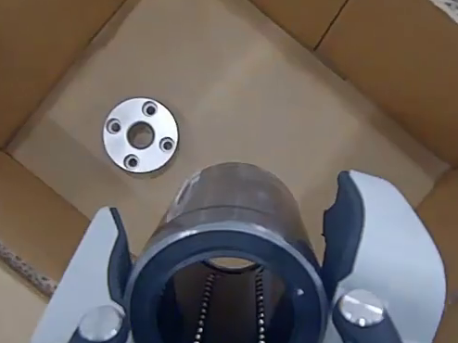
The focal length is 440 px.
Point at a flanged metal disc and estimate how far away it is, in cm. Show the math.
Position in the image: (138, 129)
Endpoints: (140, 97), (140, 172)
Apparent span = 172 - 97 = 75 px
Real span ≈ 5.7 cm
Distance = focal length · real span / apparent span = 440 · 5.7 / 75 = 33.4 cm
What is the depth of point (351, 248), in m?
0.096
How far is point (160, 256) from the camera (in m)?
0.098
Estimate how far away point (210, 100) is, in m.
0.354
